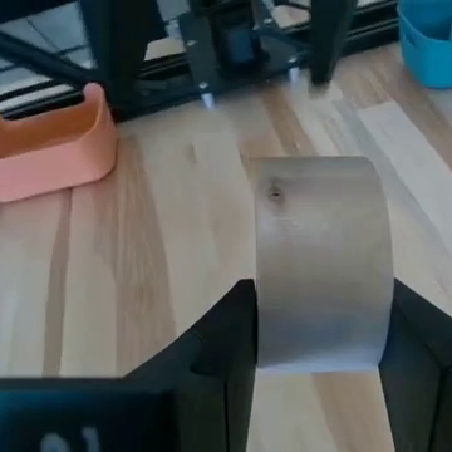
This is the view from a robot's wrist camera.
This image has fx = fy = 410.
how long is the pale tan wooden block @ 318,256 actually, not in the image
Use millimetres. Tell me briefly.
It's about 55 mm long.
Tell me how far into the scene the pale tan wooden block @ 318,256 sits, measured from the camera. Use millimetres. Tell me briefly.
The camera is 91 mm from the pale tan wooden block @ 318,256.
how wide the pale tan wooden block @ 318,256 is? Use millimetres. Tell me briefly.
31 mm wide.
